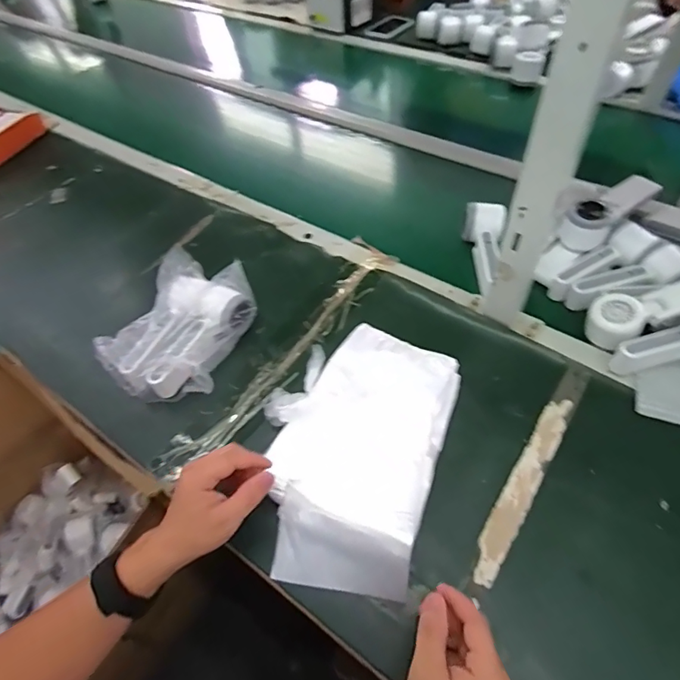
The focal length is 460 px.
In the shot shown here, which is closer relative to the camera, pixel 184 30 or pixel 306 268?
pixel 306 268

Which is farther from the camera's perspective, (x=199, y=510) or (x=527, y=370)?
(x=527, y=370)

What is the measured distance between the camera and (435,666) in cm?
33.6

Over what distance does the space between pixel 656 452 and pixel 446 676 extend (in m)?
0.331

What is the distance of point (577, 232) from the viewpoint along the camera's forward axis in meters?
0.652

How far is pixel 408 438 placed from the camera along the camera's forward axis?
18.74 inches

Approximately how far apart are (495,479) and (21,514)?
37.28 inches

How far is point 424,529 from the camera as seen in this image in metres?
0.458

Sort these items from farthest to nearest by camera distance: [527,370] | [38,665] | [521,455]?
[527,370] > [521,455] > [38,665]

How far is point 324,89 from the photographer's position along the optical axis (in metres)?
2.189

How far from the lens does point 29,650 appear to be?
38.5cm

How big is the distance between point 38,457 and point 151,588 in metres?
0.651

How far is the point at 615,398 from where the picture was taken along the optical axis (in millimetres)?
533

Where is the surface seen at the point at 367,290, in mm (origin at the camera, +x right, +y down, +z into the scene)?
(38, -69, 647)

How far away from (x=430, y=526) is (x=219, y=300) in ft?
1.220

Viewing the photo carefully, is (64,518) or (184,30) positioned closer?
(64,518)

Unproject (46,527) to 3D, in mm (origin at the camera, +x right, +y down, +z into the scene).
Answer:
(-521, 334, 815)

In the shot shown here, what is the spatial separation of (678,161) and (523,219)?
2.444 ft

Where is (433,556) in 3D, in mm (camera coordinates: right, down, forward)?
(90, 209, 443)

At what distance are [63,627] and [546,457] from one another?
49.2cm

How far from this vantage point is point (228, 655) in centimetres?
65.1

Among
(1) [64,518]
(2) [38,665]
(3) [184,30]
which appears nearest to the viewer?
(2) [38,665]

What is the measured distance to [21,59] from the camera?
1.637 metres
